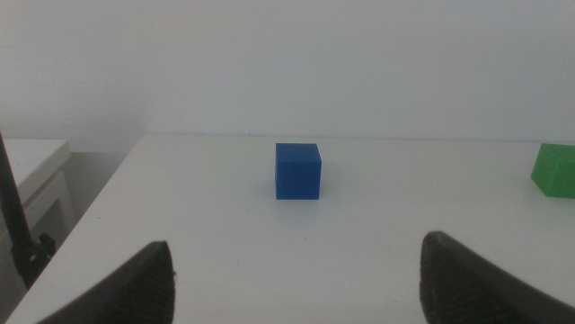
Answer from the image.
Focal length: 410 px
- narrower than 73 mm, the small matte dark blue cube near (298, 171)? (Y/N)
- Y
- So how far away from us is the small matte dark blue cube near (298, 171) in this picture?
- 47.0 cm
